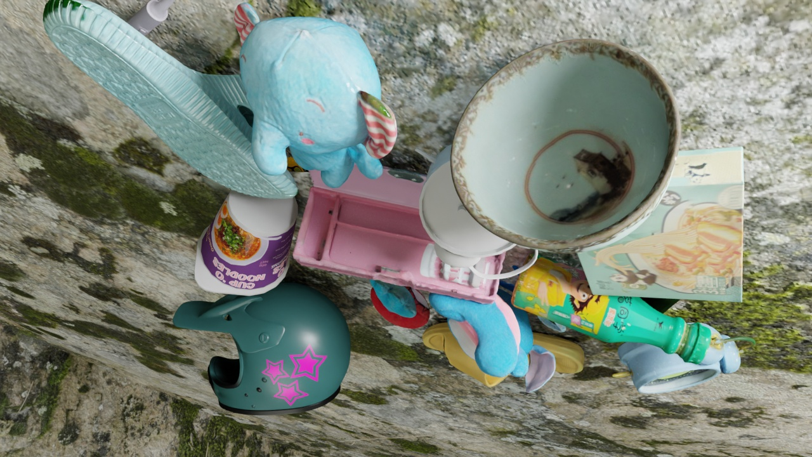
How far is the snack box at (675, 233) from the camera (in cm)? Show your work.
Edges: (577, 254), (742, 253)
Actual span across the line of sight ≈ 15.3 cm
Span in pixels = sqrt((742 - 577)^2 + (254 - 253)^2) = 165 px
Focal length ≈ 580 px
Depth = focal length * actual span / span in pixels = 580 * 15.3 / 165 = 53.8 cm
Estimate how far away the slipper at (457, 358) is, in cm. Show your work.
Edges: (423, 343), (584, 360)
Actual span across the line of sight ≈ 25.5 cm
Span in pixels = sqrt((584 - 423)^2 + (360 - 343)^2) = 162 px
Depth = focal length * actual span / span in pixels = 580 * 25.5 / 162 = 91.3 cm
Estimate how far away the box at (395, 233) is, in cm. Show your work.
Edges: (296, 238), (498, 281)
Actual span across the line of sight ≈ 22.0 cm
Span in pixels = sqrt((498 - 296)^2 + (281 - 238)^2) = 207 px
Depth = focal length * actual span / span in pixels = 580 * 22.0 / 207 = 61.6 cm
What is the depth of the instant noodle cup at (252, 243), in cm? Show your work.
Edges: (241, 193), (242, 295)
Actual span across the line of sight ≈ 12.7 cm
Span in pixels = sqrt((242 - 241)^2 + (295 - 193)^2) = 102 px
Depth = focal length * actual span / span in pixels = 580 * 12.7 / 102 = 72.2 cm
